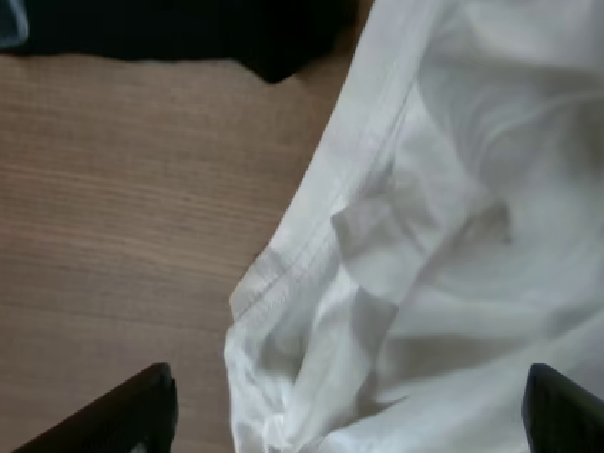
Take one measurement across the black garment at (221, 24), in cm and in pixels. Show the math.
Actual size: about 8.4 cm
Edge pixels: (30, 24), (342, 24)
Apparent size = 342 - 30 = 312 px
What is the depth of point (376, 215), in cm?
14.3
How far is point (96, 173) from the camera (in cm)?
16.7
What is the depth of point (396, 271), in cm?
14.0
